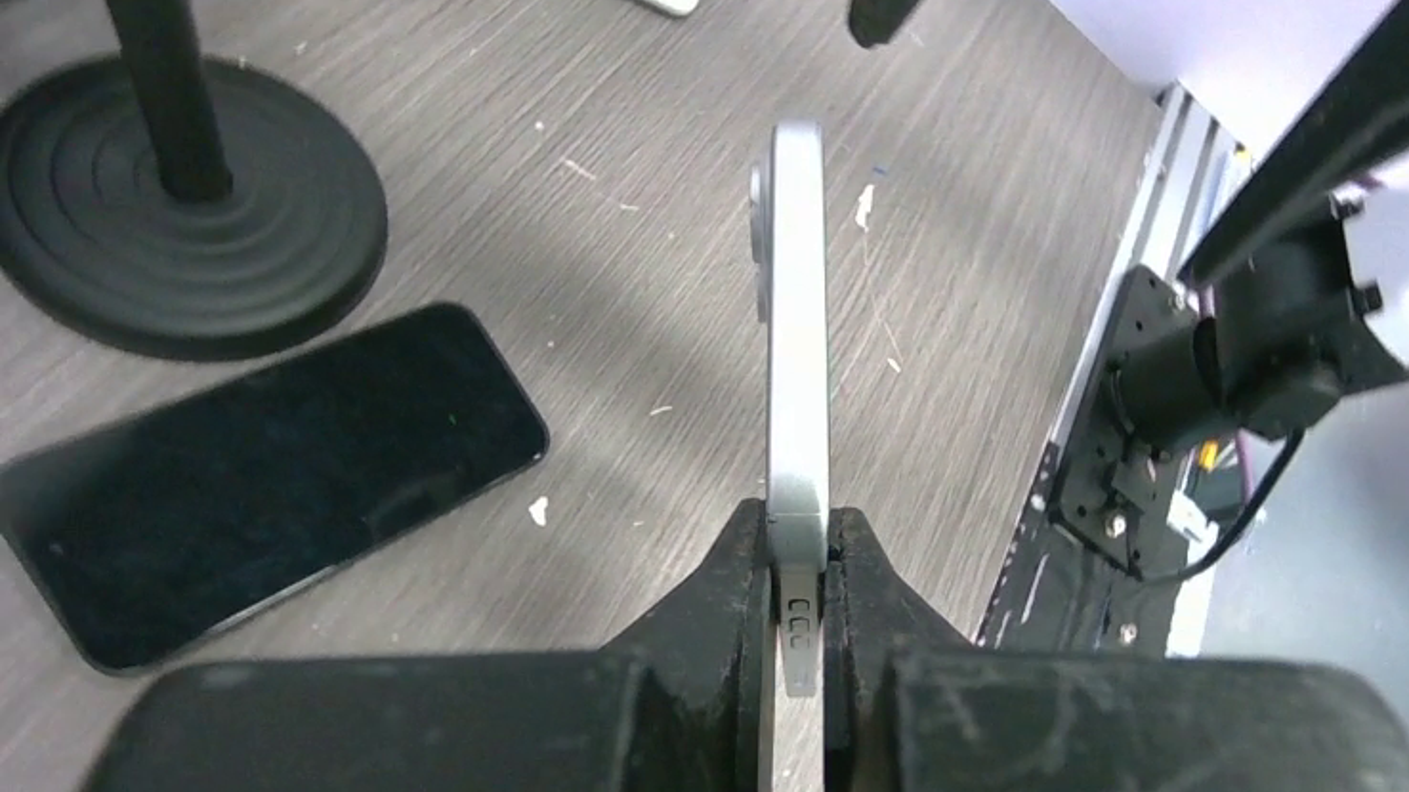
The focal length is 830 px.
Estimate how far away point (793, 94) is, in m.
0.437
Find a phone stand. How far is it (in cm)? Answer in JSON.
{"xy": [193, 207], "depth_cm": 26.8}
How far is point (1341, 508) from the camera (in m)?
0.551
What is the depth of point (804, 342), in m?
0.107
